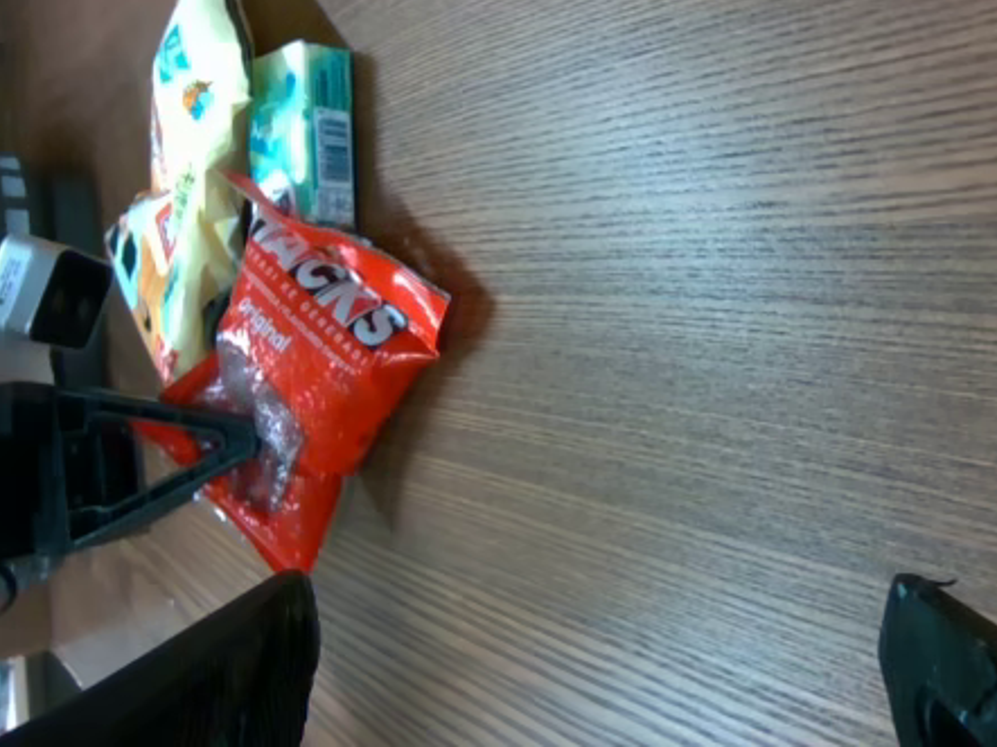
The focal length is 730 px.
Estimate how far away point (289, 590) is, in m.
0.087
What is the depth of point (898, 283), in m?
0.164
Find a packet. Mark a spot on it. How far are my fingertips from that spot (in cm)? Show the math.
Where the fingertips would meet: pixel (598, 608), depth ≈ 9.5 cm
Packet: pixel (303, 161), depth ≈ 29.6 cm
Forward = object depth - fingertip depth = 29.6 - 9.5 = 20.1 cm
Right of the fingertips ≈ -12.0 cm
Down from the fingertips ≈ -10.7 cm
Distance = √(forward² + right² + down²) = √(20.1² + (-12.0)² + (-10.7)²) = 25.7 cm
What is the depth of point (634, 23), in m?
0.209
